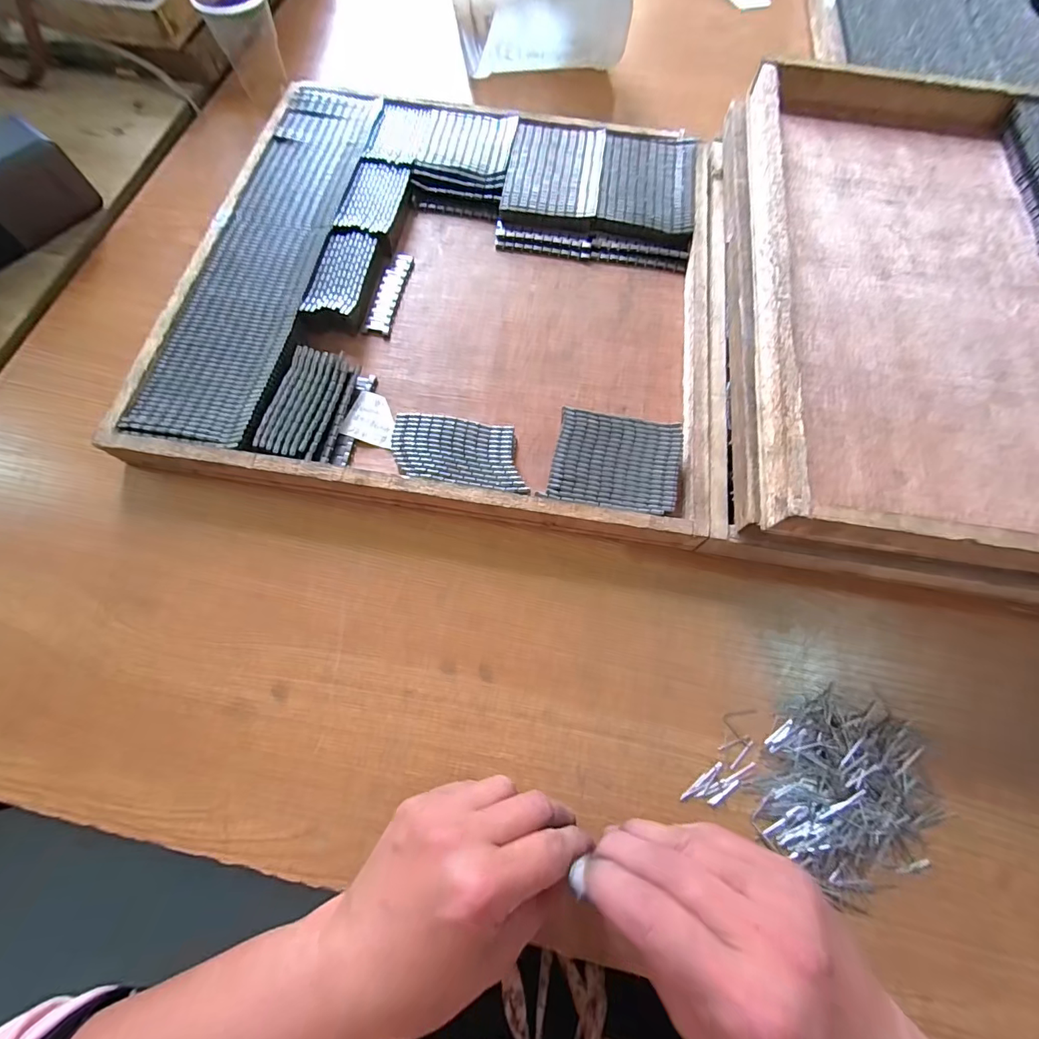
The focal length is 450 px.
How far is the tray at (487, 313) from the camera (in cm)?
35.8
